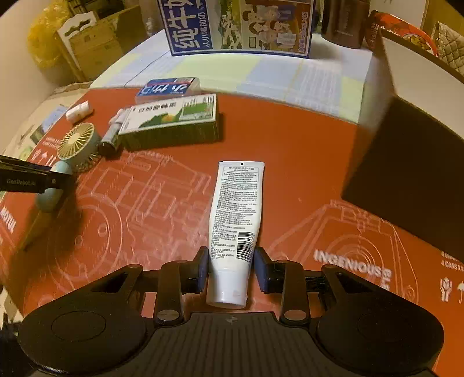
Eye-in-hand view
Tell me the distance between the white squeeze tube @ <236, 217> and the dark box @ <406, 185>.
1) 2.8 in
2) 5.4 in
2

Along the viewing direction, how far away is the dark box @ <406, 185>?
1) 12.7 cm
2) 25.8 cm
1

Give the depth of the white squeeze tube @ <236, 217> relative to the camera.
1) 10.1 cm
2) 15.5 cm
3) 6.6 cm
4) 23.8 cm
2

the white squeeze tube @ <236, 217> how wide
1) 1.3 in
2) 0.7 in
1

